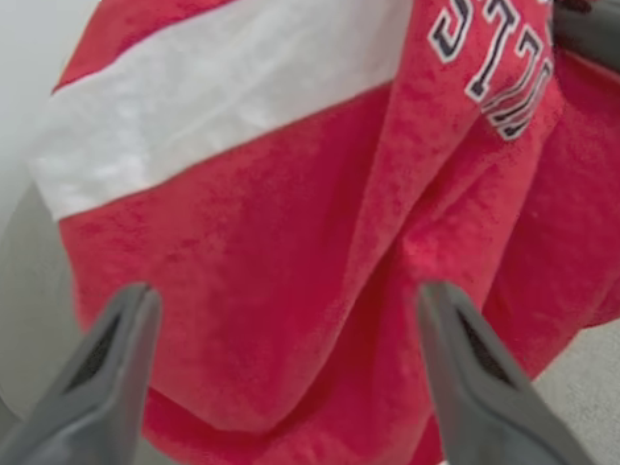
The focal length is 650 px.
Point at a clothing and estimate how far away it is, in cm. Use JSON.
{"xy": [326, 139], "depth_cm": 17.2}
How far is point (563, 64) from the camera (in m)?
0.206
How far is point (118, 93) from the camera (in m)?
0.179
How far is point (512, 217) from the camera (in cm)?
18.4
